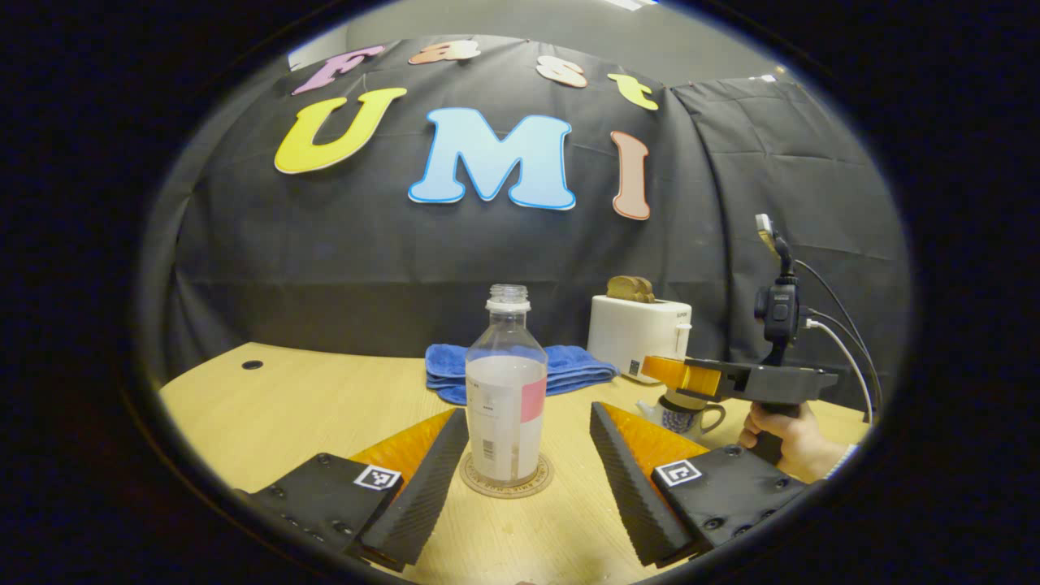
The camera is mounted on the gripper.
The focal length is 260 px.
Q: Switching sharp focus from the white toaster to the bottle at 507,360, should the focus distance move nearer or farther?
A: nearer
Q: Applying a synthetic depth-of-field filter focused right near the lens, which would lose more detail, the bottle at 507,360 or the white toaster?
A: the white toaster
